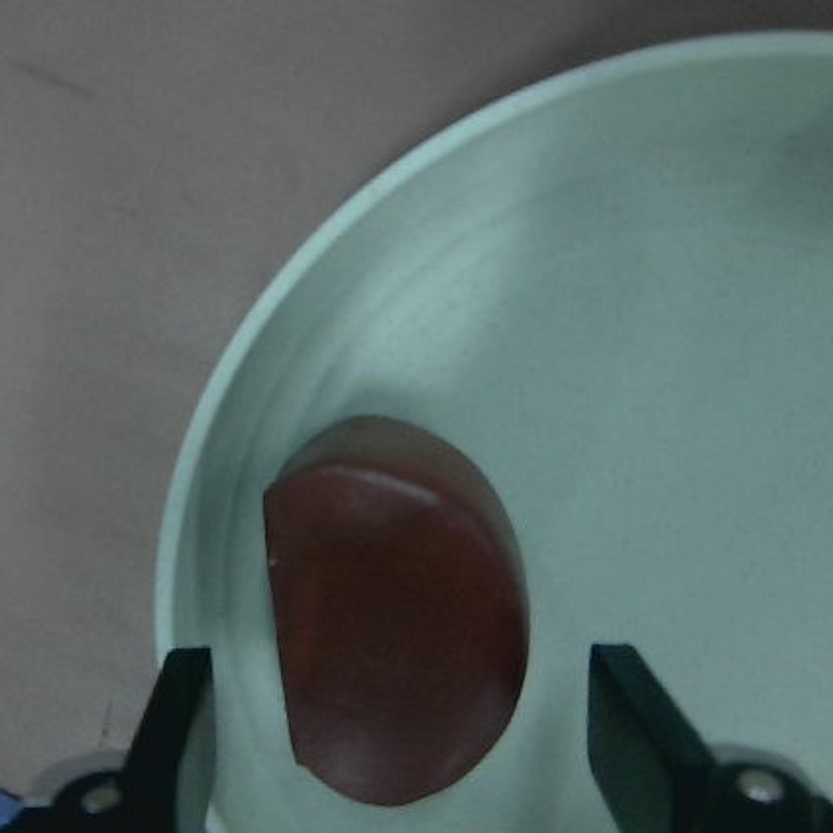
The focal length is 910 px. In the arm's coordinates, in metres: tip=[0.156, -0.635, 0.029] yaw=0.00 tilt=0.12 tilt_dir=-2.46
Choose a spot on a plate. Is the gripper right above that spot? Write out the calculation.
Plate: at (657, 283)
Going straight down, the gripper lands at: (397, 690)
Error right in the picture ≈ 0.046 m
Error up in the picture ≈ 0.070 m
Picture right, in the arm's axes = (cos(yaw), sin(yaw)) = (cos(0.00), sin(0.00)) = (1.000, 0.000)
Picture up, in the arm's axes = (-sin(yaw), cos(yaw)) = (0.000, 1.000)
Move = error right × picture right + error up × picture up = 0.046 × (1.000, 0.000) + 0.070 × (0.000, 1.000) = (0.046, 0.070) m
Goal = tip + move = (0.156, -0.635) + (0.046, 0.070) = (0.202, -0.565) m
Distance to move = √(0.046² + 0.070²) = 0.084 m
Lined up (within 0.02 m)? 0.084 ≥ 0.02, so no
